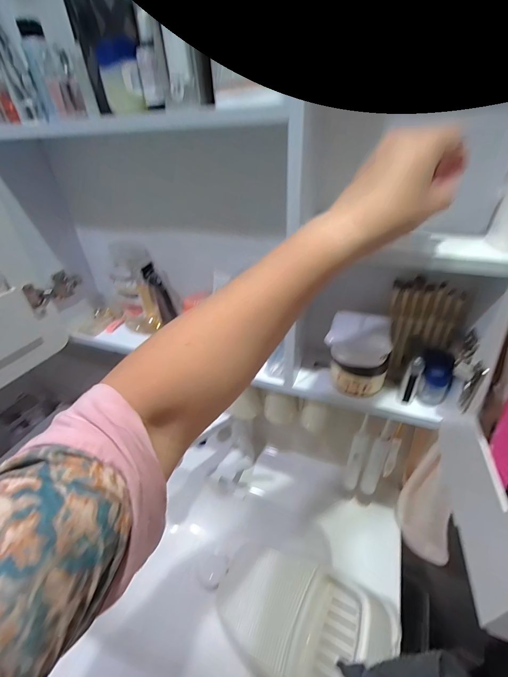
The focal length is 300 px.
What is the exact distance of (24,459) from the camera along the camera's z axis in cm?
16.2

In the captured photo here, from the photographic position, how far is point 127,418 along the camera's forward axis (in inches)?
7.56

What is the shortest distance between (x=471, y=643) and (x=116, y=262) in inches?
59.37

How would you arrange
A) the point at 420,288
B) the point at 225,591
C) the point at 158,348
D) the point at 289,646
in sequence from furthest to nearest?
the point at 225,591 > the point at 289,646 > the point at 420,288 > the point at 158,348

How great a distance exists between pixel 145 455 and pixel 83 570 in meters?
0.06

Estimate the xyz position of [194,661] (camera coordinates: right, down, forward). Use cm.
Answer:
(-10.3, 56.1, 51.4)

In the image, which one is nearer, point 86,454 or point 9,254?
point 86,454

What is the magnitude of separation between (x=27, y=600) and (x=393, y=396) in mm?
427

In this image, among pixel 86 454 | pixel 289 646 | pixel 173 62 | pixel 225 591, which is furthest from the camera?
pixel 225 591

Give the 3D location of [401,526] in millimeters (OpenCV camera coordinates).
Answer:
(294, 374, 590)

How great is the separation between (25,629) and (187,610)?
614 millimetres

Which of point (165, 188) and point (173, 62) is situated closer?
point (173, 62)

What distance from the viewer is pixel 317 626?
466mm

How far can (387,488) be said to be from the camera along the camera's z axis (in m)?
0.64

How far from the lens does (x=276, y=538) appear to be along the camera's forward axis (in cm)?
63.0

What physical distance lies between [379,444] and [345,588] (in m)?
0.24

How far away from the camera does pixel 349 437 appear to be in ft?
1.73

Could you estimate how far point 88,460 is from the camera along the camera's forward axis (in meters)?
0.17

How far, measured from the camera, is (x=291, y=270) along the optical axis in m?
0.21

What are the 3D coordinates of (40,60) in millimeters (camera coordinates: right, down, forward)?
(-276, -360, 383)

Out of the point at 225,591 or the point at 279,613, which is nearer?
the point at 279,613

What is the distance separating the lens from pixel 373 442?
0.51 m

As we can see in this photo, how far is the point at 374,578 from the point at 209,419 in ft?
1.79
